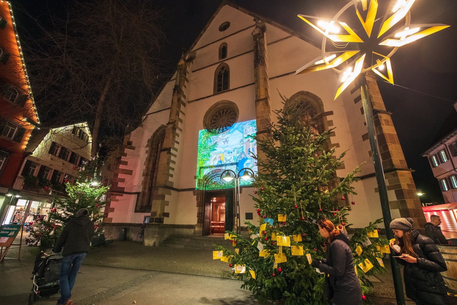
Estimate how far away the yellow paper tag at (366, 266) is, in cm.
285.0
